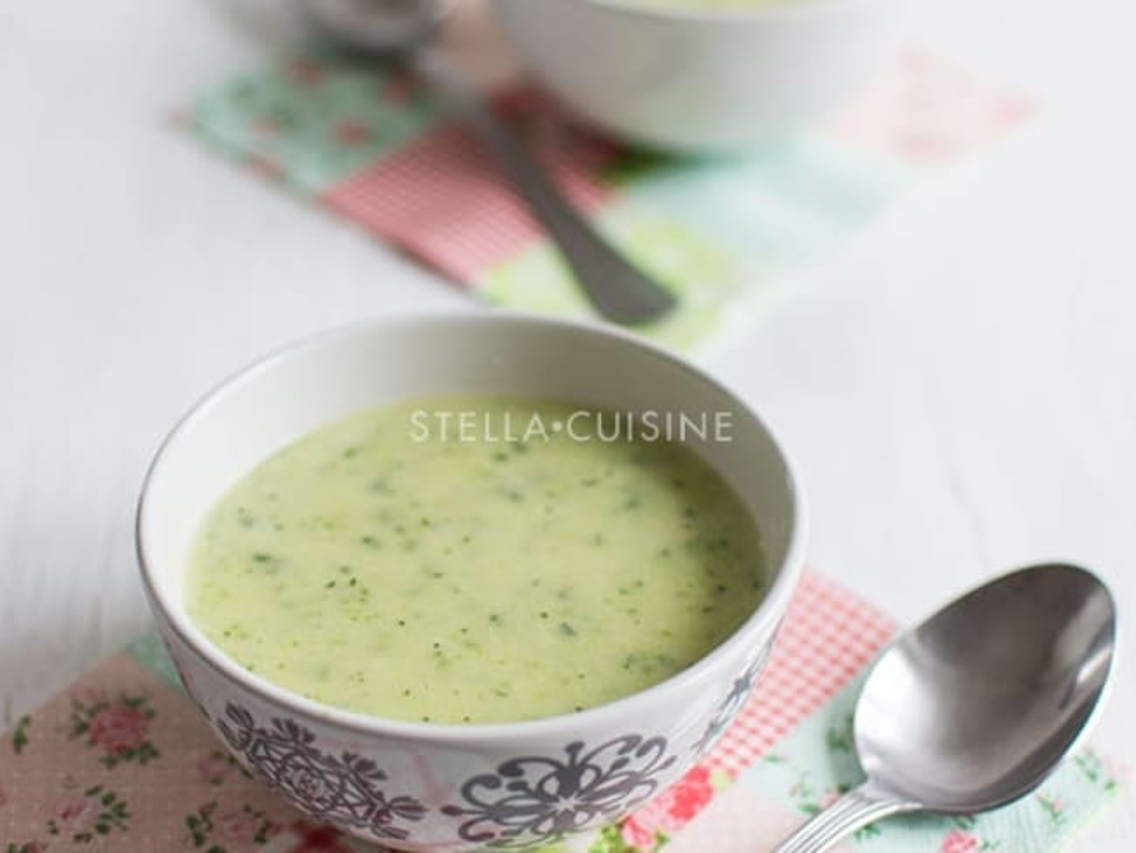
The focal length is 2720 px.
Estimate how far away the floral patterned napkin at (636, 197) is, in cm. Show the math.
Edge pixels: (175, 118), (1028, 107)
Real size ≈ 26.7 cm
Size in the image = √((1028 - 175)² + (118 - 107)²) = 853 px
Depth = focal length × real size / size in the image = 2720 × 26.7 / 853 = 85.1 cm
